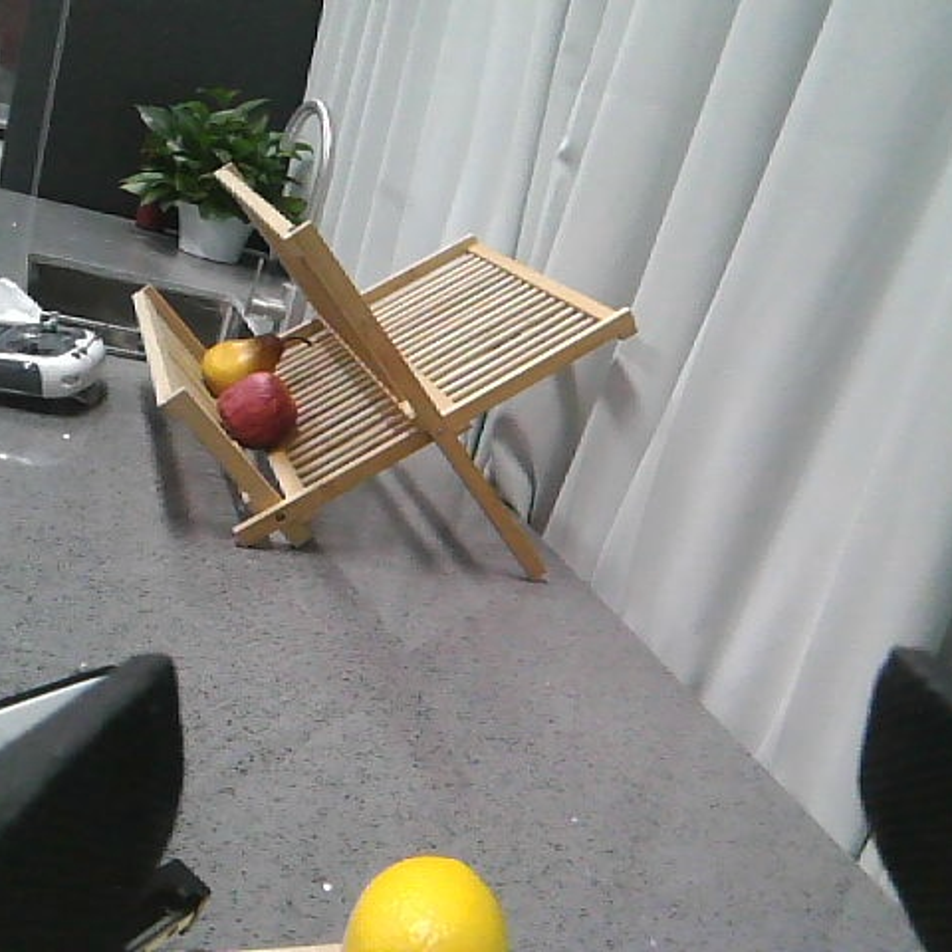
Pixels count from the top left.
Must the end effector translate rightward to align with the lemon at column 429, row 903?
No.
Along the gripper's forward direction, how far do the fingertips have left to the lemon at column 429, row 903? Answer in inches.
7.6 in.
